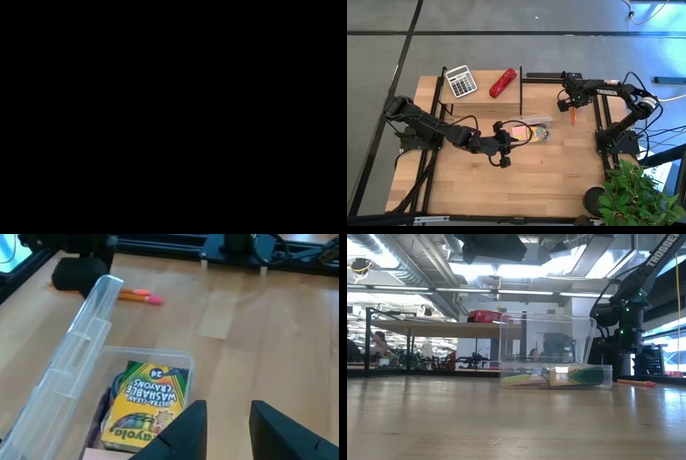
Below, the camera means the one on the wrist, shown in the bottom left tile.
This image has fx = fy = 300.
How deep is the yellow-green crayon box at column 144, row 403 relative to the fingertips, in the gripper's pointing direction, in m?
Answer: 0.179 m more.
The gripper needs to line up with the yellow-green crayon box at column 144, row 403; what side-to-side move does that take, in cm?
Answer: Maybe 6.8 cm left.
